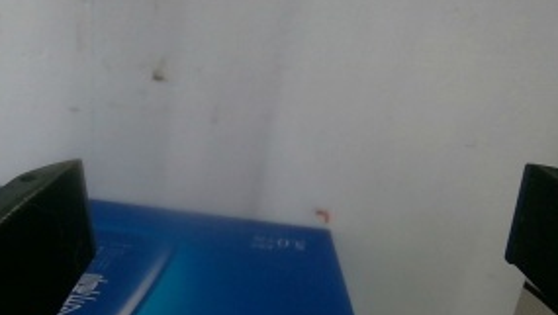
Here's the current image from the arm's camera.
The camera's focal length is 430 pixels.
From where this photo was taken, how far away is the spot at (28, 32)?
24.1 cm

Along the viewing direction, how far away is the spot at (418, 92)?
25.9 cm

What's the distance to the spot at (102, 159) from the camera position?
26.4 cm

how far apart the spot at (102, 159) and the spot at (517, 182)
26.4 cm

